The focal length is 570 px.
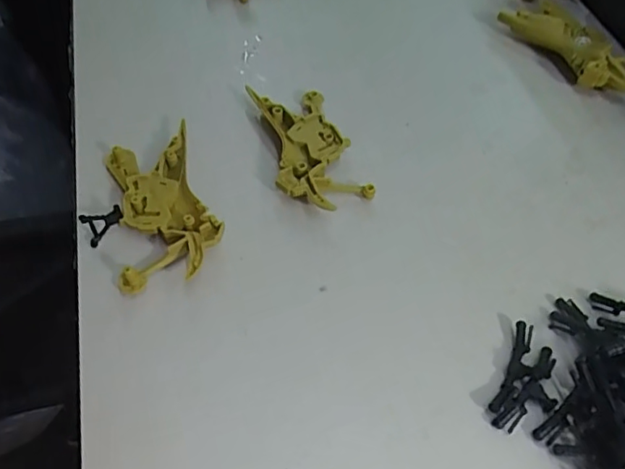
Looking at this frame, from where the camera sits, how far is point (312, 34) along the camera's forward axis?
42.4 centimetres

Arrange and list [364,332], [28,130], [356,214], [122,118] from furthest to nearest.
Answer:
[28,130]
[122,118]
[356,214]
[364,332]

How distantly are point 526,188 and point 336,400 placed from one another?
0.18 meters

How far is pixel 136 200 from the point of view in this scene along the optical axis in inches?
11.68

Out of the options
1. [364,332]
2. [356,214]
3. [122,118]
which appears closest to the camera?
[364,332]

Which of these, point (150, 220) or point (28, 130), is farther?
point (28, 130)

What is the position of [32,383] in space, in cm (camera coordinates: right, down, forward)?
(-31.5, 16.8, 63.8)

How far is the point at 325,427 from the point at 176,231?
0.392 feet

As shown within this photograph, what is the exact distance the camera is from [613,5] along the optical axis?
17.45 inches

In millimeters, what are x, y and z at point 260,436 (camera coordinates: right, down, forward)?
(-22, 85, 239)

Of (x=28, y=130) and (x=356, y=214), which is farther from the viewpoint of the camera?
(x=28, y=130)

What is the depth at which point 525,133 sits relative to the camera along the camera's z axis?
367 millimetres

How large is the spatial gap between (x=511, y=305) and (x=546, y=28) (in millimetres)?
228

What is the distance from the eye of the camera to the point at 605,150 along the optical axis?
363 mm

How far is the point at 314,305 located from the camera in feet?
0.91

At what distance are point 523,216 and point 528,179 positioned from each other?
0.096 feet

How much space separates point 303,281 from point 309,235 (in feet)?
0.10

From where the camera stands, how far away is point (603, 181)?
348 millimetres

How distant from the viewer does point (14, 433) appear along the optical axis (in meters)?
0.69

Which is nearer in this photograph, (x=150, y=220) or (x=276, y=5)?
(x=150, y=220)

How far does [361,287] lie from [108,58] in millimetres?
163

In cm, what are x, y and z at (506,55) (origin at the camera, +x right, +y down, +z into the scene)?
(14.1, -13.1, 41.3)

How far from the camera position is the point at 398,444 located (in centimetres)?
24.7
